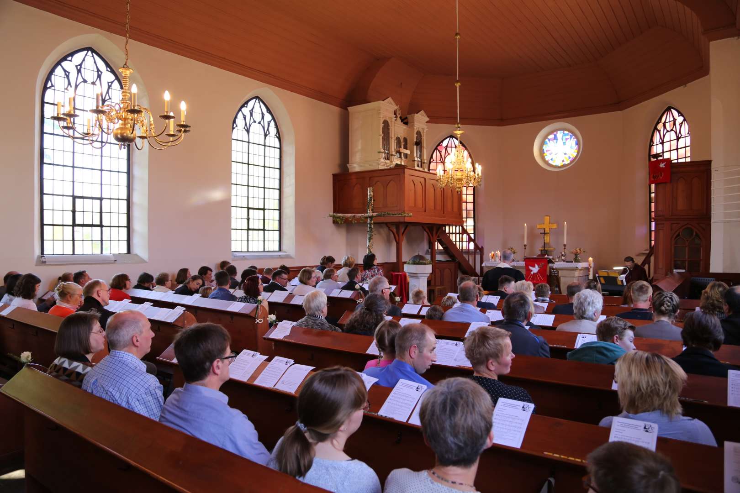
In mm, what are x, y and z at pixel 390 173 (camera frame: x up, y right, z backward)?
(1726, 479, -12195)

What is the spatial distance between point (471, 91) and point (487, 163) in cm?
212

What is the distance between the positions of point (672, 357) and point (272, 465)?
2.76 m

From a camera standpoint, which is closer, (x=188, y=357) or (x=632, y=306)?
(x=188, y=357)

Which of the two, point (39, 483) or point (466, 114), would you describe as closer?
point (39, 483)

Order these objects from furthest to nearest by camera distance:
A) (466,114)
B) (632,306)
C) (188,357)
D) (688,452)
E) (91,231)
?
1. (466,114)
2. (91,231)
3. (632,306)
4. (188,357)
5. (688,452)

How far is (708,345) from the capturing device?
301 centimetres

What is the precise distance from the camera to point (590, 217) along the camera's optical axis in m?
14.2

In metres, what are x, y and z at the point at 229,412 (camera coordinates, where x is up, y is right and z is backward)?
(-0.69, -0.59, -2.16)

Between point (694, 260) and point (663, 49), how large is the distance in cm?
482

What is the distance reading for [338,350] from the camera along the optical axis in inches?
153

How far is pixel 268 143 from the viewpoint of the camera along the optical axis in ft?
39.3

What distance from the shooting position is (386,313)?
205 inches

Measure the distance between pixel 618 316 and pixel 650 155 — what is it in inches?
386

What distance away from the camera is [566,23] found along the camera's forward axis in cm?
1126

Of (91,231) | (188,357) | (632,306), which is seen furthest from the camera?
(91,231)

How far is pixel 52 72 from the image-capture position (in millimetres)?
8414

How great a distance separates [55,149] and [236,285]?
371 cm

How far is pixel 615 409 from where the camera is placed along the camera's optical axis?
305cm

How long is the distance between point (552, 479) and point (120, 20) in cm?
977

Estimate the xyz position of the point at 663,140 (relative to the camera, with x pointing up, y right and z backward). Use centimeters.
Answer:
(260, 720, -1272)

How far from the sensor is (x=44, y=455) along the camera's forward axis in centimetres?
254

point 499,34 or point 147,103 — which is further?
point 499,34
